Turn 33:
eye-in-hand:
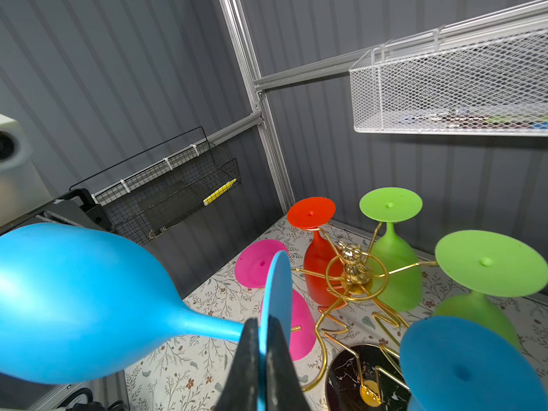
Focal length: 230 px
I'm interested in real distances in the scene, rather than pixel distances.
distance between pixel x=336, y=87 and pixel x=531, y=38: 358mm
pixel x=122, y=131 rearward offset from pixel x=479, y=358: 406mm
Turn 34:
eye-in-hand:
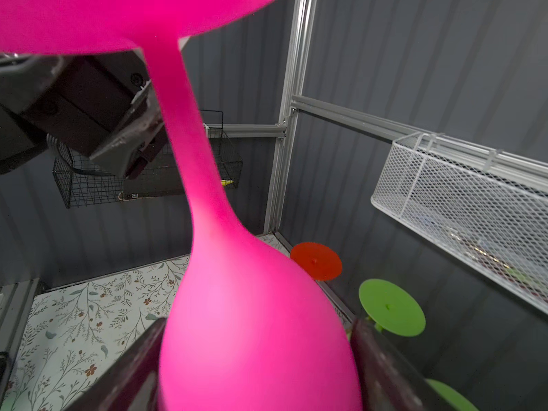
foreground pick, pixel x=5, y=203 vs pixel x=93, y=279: Pixel x=5, y=203
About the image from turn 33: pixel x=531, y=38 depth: 267mm
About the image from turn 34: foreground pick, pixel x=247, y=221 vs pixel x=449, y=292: Pixel x=449, y=292
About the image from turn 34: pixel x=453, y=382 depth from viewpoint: 483mm
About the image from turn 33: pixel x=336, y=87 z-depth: 583mm
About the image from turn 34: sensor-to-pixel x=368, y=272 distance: 619mm
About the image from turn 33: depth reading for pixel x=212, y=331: 105mm
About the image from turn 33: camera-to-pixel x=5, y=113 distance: 438mm
